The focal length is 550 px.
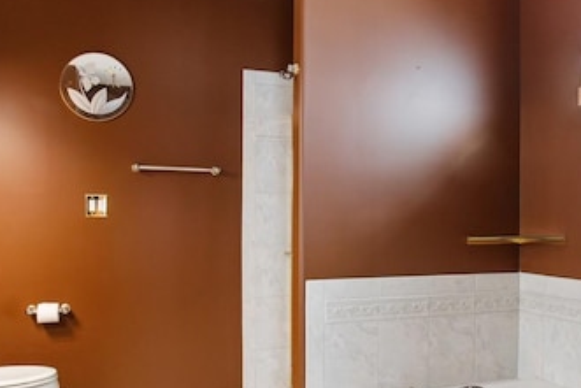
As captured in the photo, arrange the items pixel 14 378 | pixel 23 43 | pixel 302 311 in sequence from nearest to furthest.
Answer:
pixel 302 311
pixel 14 378
pixel 23 43

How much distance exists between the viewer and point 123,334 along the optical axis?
3.28 metres

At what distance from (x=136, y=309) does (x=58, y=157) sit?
964 millimetres

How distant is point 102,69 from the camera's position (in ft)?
10.9

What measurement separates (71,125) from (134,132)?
33 cm

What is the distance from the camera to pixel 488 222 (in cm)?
252

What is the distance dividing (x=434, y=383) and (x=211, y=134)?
2002 mm

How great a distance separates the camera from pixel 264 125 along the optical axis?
357 cm

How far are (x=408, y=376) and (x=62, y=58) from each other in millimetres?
2550

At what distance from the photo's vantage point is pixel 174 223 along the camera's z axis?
3.39 metres

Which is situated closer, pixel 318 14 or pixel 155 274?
pixel 318 14

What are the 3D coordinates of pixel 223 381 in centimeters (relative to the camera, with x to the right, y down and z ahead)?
(-41, 118, 341)

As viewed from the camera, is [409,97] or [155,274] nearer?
[409,97]

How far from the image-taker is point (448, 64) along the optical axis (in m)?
2.50

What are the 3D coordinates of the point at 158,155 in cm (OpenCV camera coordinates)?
(-76, -22, 339)

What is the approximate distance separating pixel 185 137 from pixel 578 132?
2.21 meters

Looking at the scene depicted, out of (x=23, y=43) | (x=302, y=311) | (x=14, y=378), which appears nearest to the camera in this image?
(x=302, y=311)

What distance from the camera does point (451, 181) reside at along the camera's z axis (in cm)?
247

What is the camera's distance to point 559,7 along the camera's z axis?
2.37 m

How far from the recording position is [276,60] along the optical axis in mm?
3618

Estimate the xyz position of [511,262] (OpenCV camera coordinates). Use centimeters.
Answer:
(108, 33, 255)

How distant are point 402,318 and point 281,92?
181 centimetres

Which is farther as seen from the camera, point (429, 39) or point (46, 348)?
point (46, 348)
